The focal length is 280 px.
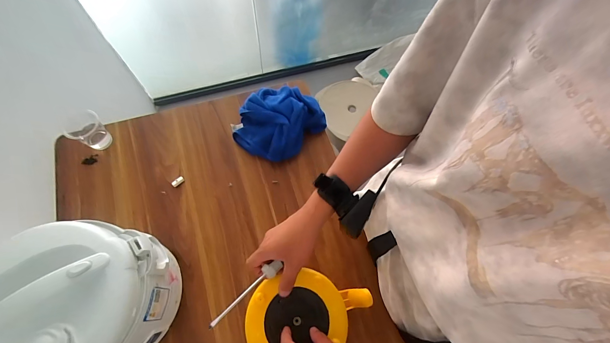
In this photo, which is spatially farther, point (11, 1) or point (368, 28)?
point (368, 28)

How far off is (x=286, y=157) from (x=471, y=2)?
1.505ft

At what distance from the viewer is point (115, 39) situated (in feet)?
4.470

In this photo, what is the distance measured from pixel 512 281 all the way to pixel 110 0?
1.548 m

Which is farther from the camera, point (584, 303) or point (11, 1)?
point (11, 1)

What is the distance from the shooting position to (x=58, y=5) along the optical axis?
3.521 ft

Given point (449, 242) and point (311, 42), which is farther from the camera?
point (311, 42)

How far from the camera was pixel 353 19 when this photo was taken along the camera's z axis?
1.464 meters

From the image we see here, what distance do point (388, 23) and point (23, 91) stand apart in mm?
1767

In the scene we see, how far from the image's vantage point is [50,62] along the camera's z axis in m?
1.204

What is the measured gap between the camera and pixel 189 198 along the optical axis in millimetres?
612

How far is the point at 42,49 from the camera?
1.155 metres

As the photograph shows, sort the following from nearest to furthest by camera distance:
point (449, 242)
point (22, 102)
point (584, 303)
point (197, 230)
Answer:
point (584, 303) → point (449, 242) → point (197, 230) → point (22, 102)

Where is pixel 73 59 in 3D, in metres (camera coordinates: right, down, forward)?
(-1.014, -0.491, 1.244)

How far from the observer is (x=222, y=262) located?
55.4 centimetres

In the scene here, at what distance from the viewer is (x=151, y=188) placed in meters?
0.626

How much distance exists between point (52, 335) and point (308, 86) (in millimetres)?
1600

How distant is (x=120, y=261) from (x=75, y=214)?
0.321 meters

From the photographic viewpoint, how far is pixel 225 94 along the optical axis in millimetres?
1636

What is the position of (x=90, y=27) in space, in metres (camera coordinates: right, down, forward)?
(-0.898, -0.605, 1.190)

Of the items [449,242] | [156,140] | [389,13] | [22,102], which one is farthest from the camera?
[389,13]

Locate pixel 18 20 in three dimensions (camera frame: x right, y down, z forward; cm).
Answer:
(-106.1, -56.1, 105.1)

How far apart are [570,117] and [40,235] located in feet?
1.820
